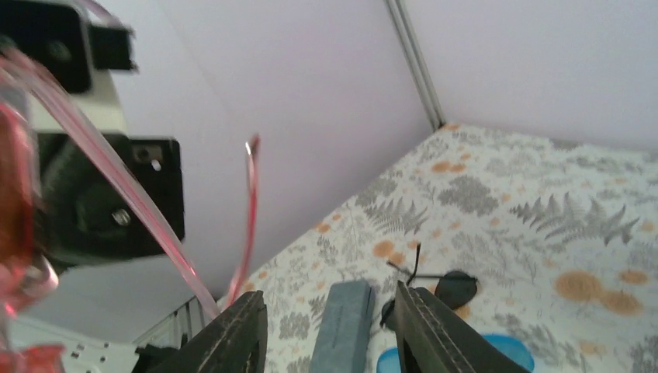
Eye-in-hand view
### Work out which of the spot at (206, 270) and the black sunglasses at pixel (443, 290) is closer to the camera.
The black sunglasses at pixel (443, 290)

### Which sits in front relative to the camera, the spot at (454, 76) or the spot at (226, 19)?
The spot at (226, 19)

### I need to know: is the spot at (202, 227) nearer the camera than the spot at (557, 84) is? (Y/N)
N

